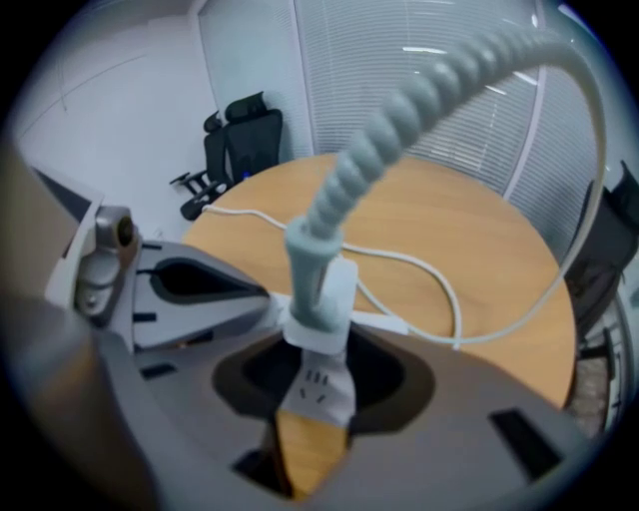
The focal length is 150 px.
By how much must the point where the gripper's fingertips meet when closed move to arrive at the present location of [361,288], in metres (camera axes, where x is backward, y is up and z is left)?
(-0.059, 0.011, -0.051)

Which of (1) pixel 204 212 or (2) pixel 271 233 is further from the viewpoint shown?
(1) pixel 204 212

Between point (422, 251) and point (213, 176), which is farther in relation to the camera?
point (213, 176)

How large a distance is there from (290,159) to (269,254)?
3.467ft

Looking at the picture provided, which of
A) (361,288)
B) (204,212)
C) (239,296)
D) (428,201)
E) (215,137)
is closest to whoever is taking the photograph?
(239,296)

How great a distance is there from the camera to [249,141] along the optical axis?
84.3cm

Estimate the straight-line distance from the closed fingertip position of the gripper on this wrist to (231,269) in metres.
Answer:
0.081

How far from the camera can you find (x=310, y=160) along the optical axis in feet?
1.915

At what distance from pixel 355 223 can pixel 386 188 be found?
17.5 cm

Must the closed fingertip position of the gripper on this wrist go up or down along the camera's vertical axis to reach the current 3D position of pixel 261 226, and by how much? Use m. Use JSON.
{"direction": "up", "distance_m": 0.103}

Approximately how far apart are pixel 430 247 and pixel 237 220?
37.4 cm

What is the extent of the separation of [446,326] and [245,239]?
1.056 ft

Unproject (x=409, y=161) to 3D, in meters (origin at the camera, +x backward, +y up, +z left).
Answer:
(-0.526, 0.383, -0.366)

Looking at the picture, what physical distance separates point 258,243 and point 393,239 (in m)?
0.222

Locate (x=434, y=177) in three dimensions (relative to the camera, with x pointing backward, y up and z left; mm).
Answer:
(-403, 250, -373)

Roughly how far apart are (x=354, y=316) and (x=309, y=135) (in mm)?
1019

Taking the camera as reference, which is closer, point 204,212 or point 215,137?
point 204,212

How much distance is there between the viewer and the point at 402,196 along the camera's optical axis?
1.033ft

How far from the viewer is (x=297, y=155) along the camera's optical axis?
0.946 m

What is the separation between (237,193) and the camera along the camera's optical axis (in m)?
0.414

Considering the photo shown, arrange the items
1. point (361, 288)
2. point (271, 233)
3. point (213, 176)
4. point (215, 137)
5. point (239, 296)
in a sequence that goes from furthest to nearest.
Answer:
point (213, 176) → point (215, 137) → point (271, 233) → point (361, 288) → point (239, 296)

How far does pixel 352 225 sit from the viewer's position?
0.827ft

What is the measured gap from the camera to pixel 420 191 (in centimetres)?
33.1

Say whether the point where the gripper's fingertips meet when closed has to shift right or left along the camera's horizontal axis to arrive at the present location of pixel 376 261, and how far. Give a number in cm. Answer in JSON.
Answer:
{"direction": "right", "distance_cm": 7.9}

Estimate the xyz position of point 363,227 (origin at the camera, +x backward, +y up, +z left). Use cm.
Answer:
(-24.6, 4.2, -6.9)

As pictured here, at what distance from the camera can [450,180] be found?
392 mm

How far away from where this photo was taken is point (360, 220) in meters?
0.261
